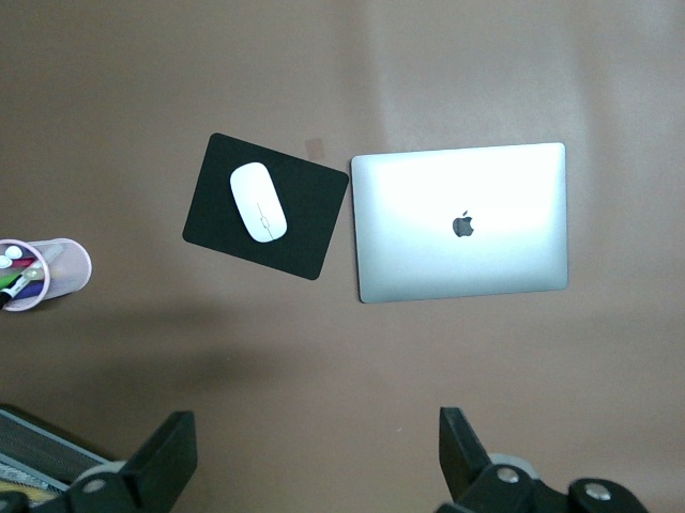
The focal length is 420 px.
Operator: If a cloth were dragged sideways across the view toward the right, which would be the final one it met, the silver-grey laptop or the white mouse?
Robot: the silver-grey laptop
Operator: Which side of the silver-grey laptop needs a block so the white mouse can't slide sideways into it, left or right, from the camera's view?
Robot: left
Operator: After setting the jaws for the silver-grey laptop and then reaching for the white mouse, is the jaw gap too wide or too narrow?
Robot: too wide
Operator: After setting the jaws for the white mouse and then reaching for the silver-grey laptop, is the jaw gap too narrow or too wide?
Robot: too narrow
